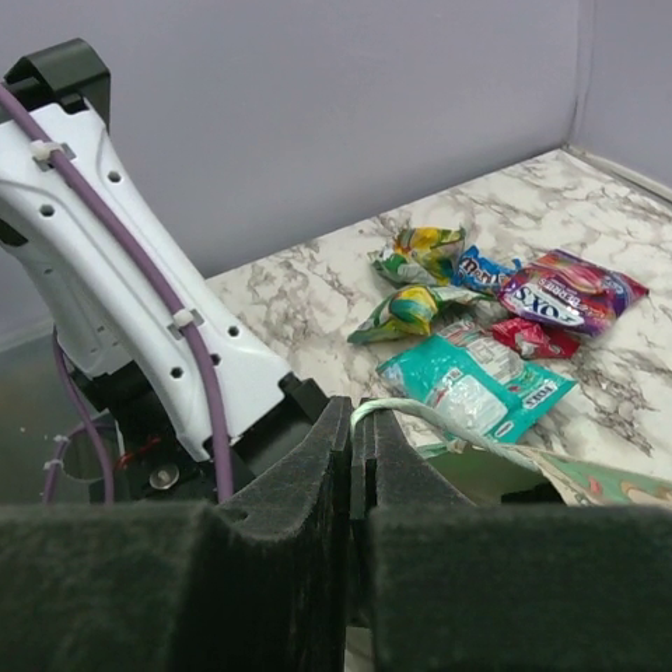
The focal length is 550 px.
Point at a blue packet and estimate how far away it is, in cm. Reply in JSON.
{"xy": [479, 273], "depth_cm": 70.5}
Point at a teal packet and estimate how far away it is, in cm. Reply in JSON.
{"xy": [475, 381], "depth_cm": 55.2}
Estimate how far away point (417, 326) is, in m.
0.589
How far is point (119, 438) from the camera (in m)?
0.611
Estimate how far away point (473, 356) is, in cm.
57.7
